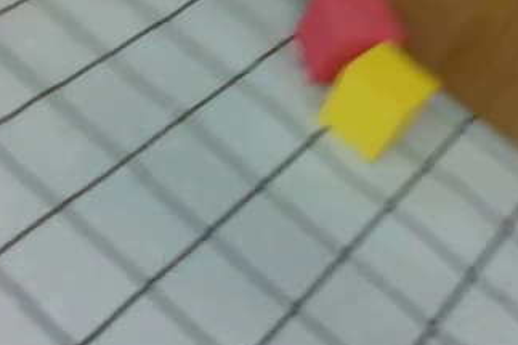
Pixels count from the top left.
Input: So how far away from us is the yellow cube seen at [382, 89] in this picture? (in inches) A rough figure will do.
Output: 17 inches.
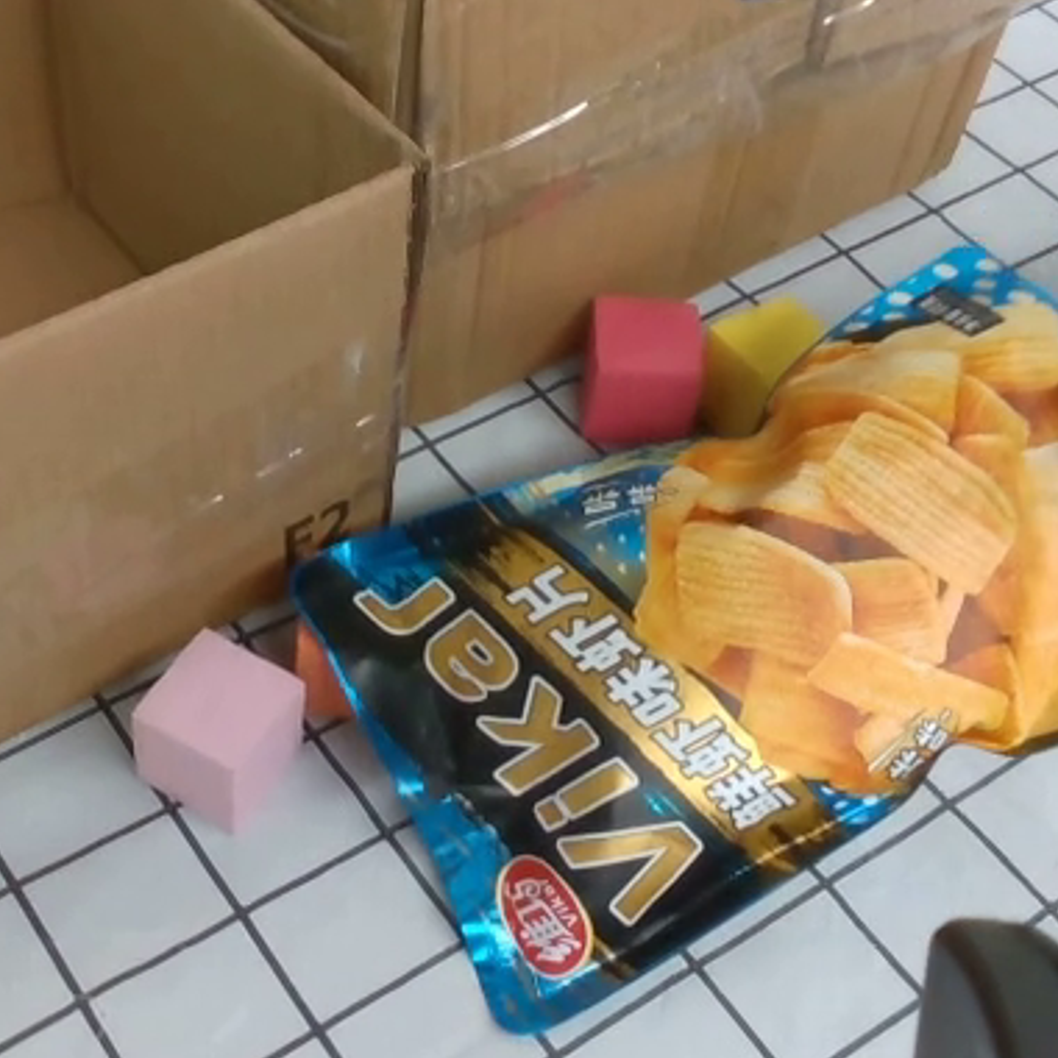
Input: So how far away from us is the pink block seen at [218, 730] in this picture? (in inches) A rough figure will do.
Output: 18 inches.
